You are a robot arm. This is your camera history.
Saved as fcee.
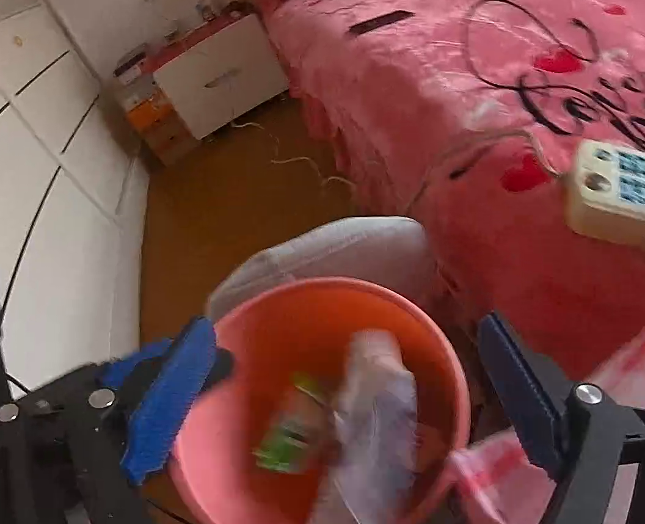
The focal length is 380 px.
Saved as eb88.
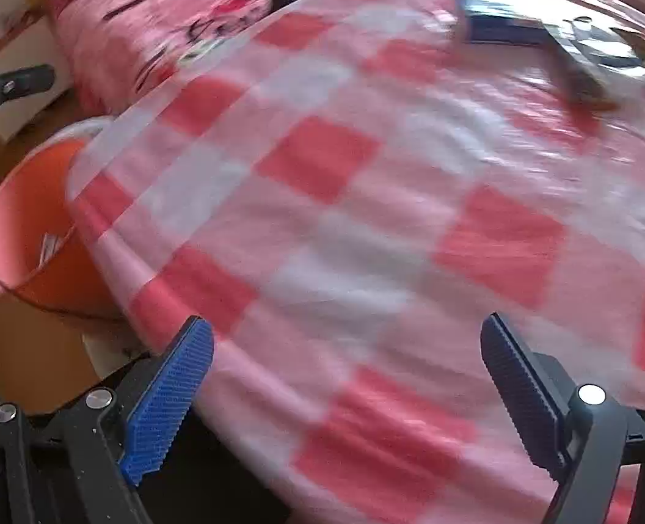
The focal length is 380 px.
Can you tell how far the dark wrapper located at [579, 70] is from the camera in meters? 0.194
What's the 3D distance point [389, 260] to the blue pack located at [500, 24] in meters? 0.216
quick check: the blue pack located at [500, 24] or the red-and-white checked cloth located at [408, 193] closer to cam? red-and-white checked cloth
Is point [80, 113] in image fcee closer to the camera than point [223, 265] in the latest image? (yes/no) no
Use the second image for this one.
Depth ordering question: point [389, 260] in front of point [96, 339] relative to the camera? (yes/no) yes
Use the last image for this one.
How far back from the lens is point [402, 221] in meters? 0.182
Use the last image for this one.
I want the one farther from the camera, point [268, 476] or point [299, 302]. point [299, 302]
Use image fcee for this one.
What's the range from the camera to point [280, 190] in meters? 1.186
